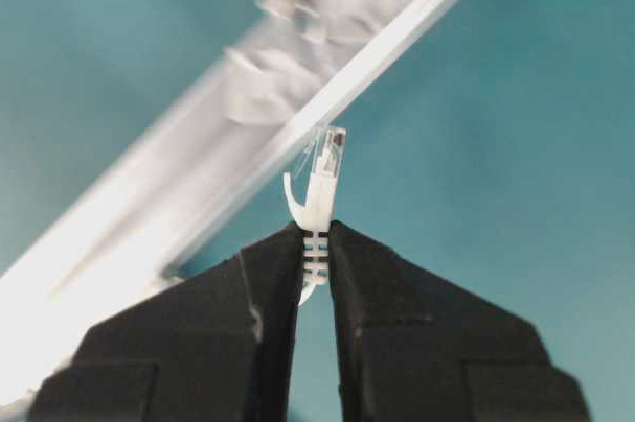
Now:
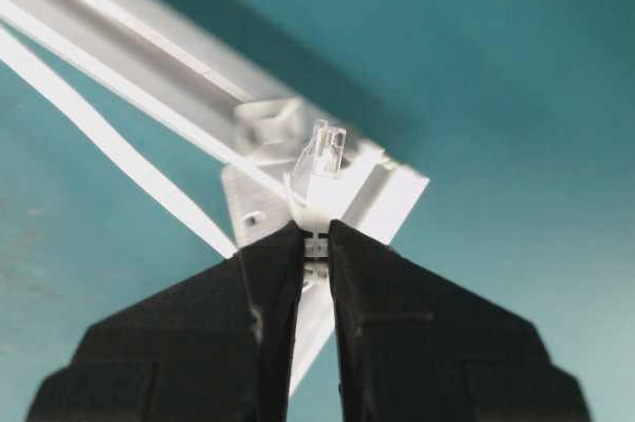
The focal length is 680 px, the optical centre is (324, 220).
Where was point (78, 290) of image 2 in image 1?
out of view
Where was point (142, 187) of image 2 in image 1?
out of view
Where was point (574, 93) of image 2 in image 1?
out of view
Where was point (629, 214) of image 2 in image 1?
out of view
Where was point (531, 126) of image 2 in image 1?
out of view
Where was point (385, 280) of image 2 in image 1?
on the gripper
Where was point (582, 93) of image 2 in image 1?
out of view
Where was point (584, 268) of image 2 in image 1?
out of view
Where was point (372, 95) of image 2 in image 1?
out of view
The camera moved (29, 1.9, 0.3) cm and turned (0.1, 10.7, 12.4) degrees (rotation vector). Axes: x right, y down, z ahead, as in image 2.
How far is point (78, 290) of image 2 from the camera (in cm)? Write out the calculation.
Same point in image 1: out of view, so can't triangulate
Depth: about 24.1 cm
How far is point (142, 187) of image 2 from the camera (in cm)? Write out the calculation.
Same point in image 1: out of view, so can't triangulate
Depth: about 24.4 cm
